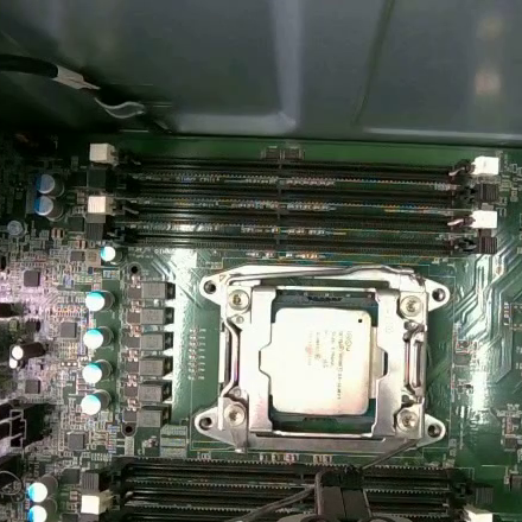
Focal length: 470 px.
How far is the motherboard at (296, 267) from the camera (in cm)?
19.1
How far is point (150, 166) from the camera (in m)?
0.192
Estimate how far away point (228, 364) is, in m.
0.191
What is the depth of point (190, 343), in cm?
19.4
